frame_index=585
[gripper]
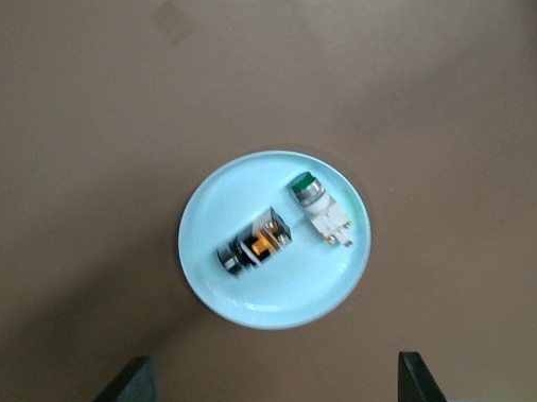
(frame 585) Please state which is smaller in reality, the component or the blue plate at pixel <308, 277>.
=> component
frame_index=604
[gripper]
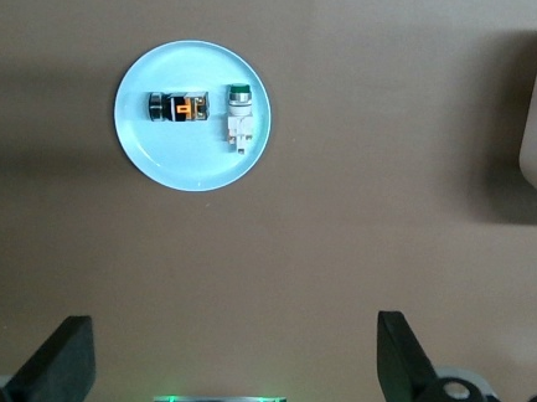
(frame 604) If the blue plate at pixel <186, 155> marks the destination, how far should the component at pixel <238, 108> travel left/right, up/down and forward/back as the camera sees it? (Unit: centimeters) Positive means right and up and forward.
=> (-6.8, -5.6, 4.2)
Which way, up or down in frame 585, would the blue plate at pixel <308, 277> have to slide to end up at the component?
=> up
